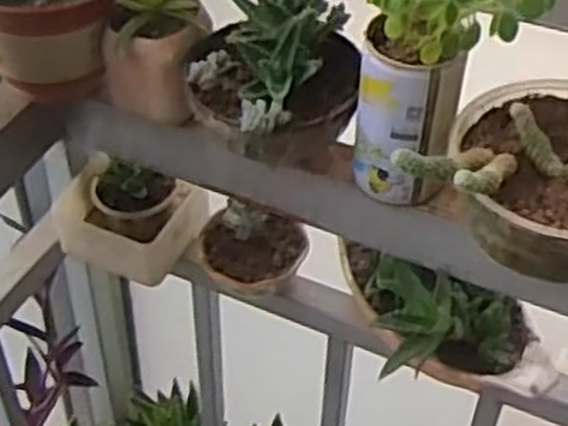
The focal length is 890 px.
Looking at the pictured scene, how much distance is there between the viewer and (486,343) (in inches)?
26.53

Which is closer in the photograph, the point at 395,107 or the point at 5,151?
the point at 395,107

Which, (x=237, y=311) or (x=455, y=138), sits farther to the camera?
(x=237, y=311)

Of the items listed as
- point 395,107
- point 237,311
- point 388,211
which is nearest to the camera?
point 395,107

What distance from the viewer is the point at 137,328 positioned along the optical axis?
1.059 m

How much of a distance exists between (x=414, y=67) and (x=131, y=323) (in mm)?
615

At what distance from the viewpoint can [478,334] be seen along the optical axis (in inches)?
26.52

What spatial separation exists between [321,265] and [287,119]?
201 mm

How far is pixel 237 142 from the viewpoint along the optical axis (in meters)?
0.597

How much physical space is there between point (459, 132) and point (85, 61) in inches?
10.73

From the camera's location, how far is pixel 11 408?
830 millimetres

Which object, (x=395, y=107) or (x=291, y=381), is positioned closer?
(x=395, y=107)

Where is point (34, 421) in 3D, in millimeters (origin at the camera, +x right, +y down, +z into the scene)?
(-247, 207, 876)

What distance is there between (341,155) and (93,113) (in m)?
0.215

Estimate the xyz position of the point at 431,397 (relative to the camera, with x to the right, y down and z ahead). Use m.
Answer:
(0.156, 0.196, 0.961)

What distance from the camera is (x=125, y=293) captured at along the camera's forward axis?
3.334 ft

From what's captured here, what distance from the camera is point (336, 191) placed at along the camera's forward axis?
64.9 cm

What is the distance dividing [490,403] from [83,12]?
1.460 feet

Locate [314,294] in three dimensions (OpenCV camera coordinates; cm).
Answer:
(2.5, 6.8, 75.1)

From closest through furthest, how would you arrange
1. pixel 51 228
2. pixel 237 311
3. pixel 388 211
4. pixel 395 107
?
pixel 395 107 < pixel 388 211 < pixel 51 228 < pixel 237 311

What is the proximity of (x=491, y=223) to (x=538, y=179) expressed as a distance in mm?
39

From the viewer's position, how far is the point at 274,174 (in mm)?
656

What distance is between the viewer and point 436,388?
3.153 ft
